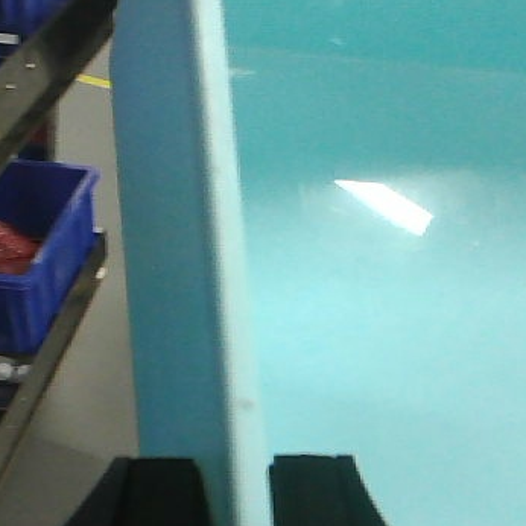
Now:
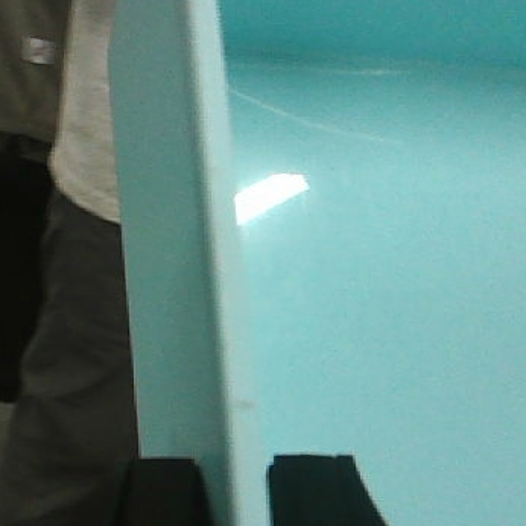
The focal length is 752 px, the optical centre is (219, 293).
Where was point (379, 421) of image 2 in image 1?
[397, 418]
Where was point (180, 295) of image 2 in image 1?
moved
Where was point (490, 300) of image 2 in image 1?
[507, 299]
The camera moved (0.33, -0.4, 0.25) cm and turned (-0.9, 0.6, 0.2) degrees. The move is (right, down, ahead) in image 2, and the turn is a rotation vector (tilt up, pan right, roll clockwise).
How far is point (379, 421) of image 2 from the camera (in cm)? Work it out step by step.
Same point in image 1: (397, 418)
Lens distortion: small
Without the rotation = (397, 418) rotated by (0.9, -0.6, -0.2) degrees = (389, 405)
Parallax in y = 405 - 421 = -16 px
Pixels from centre = 405 - 293 = 112 px
Depth = (focal length * move down - pixels from centre * move ahead) / parallax = (752 * (-0.4) - 112 * 0.25) / (-16) = (-300.8 - 28) / (-16) = -328.8 / (-16) = 20.6 cm
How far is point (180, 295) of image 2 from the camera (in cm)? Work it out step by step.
Same point in image 1: it moved, so can't triangulate
Depth ~ 11.7 cm
